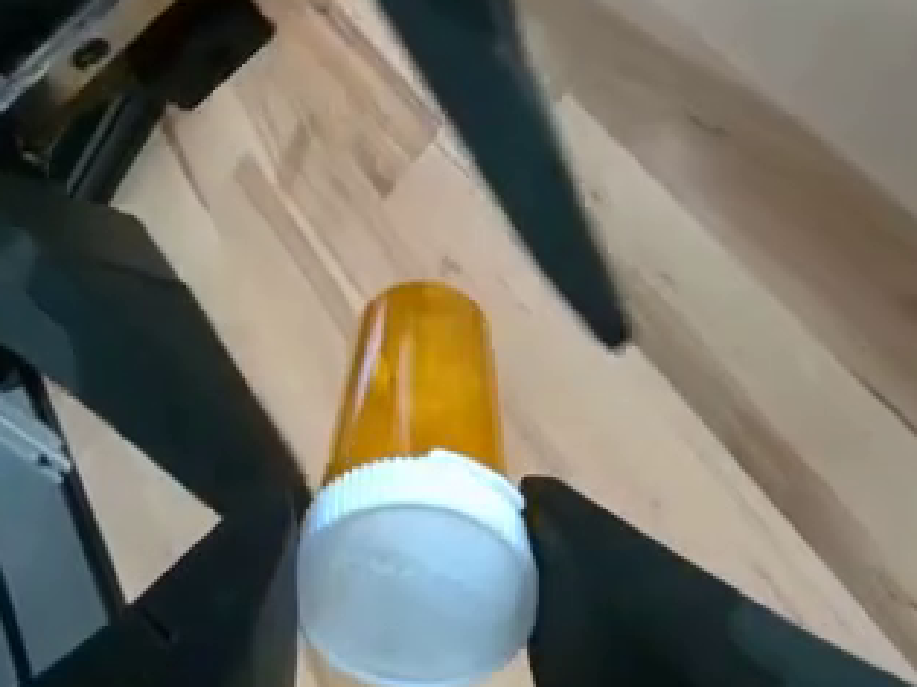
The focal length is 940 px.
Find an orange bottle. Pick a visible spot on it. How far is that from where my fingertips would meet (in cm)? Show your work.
Where the fingertips would meet: at (415, 518), depth ≈ 10.9 cm
Orange bottle: at (414, 382), depth ≈ 11.7 cm
Forward = object depth - fingertip depth = 11.7 - 10.9 = 0.8 cm
Right of the fingertips ≈ 0.1 cm
Down from the fingertips ≈ -1.5 cm
Straight-line distance = √(forward² + right² + down²) = √(0.8² + 0.1² + (-1.5)²) = 1.7 cm
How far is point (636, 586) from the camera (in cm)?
7.7
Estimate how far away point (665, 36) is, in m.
0.334
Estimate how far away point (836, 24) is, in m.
0.293
